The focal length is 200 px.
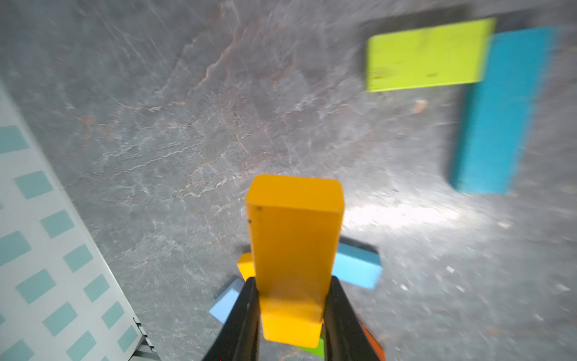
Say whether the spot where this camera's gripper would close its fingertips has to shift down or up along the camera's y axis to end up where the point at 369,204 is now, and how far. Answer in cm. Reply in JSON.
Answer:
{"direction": "up", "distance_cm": 2.7}

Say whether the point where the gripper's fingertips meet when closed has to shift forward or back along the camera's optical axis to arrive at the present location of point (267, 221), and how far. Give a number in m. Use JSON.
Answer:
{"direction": "back", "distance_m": 0.032}

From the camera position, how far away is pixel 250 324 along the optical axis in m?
0.07

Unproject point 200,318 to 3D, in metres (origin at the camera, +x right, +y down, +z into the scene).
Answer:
(-0.127, 0.187, 0.281)

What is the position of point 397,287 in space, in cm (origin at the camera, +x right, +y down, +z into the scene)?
(10.2, 10.2, 19.5)

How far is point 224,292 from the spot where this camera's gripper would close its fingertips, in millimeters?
188

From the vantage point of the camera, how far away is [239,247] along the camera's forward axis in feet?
0.71

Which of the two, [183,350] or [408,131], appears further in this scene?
[183,350]

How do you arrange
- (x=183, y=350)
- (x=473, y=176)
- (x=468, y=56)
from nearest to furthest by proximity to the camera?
(x=468, y=56) → (x=473, y=176) → (x=183, y=350)

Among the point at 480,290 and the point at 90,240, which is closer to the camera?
the point at 480,290

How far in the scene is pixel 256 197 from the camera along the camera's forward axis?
0.203 feet

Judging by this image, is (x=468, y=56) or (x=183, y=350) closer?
(x=468, y=56)

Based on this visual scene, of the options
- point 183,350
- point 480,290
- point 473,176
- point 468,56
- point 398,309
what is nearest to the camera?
point 468,56

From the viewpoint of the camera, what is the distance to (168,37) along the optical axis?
0.15 m

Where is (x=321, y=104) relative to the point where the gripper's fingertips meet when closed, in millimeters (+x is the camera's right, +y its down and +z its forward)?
(22, -100, 54)

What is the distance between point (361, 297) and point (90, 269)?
42.3cm

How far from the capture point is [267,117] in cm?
16.0

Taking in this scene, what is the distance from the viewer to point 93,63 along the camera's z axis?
0.17 meters

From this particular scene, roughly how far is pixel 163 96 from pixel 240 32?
0.278 ft

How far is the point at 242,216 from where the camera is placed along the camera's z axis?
20.1cm

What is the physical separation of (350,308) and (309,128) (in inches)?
4.55

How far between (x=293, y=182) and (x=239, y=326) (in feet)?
0.16

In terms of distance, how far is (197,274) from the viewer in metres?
0.25

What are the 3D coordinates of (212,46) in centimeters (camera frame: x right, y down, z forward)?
(-5.9, -9.0, 15.0)

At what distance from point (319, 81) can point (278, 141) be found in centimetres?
5.3

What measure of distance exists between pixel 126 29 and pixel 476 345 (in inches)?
16.27

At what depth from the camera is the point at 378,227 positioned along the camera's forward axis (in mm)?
176
